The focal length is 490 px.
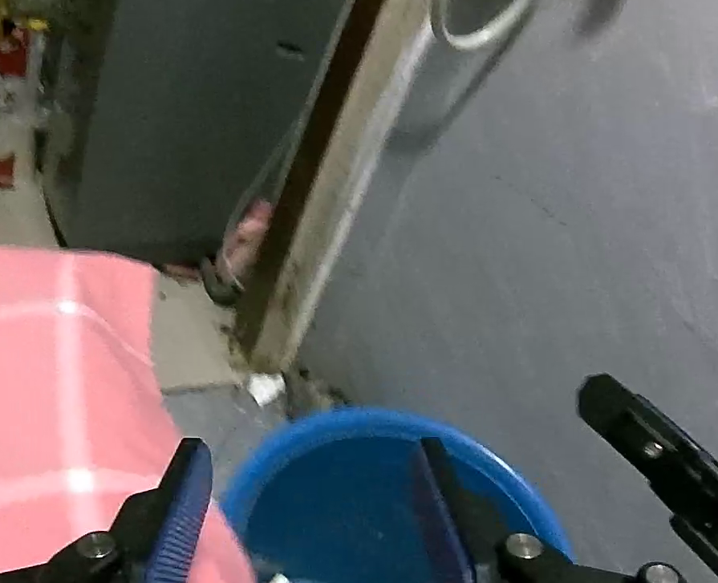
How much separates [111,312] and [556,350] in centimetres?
57.9

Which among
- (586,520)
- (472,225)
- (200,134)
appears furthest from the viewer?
(200,134)

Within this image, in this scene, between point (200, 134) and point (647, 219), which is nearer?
point (647, 219)

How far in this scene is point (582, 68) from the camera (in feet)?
1.950

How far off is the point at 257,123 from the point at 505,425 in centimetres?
80.5

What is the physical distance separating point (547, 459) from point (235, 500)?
20.47 inches

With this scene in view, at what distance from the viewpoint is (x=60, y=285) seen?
0.227 metres

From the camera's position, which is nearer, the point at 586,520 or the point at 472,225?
the point at 586,520

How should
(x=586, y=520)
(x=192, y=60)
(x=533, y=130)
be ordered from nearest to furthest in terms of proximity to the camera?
(x=586, y=520), (x=533, y=130), (x=192, y=60)

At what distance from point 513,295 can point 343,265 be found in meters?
0.374

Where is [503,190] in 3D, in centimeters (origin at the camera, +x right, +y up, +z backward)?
(21.8, 15.2, -70.9)

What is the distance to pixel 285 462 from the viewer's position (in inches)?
12.91

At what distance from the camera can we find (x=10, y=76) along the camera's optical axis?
1.021 m

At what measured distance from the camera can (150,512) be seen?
0.083m

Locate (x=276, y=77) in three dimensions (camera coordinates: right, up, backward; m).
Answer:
(-0.172, 0.476, -1.007)

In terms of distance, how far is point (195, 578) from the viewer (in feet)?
0.462

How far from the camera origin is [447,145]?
0.786 metres

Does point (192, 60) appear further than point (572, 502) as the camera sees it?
Yes

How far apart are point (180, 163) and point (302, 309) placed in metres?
0.419

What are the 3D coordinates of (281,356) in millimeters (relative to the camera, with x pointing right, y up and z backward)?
(-156, -130, -976)

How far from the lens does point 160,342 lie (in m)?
0.962

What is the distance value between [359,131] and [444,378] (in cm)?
42.5

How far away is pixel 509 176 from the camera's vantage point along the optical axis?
0.700 m
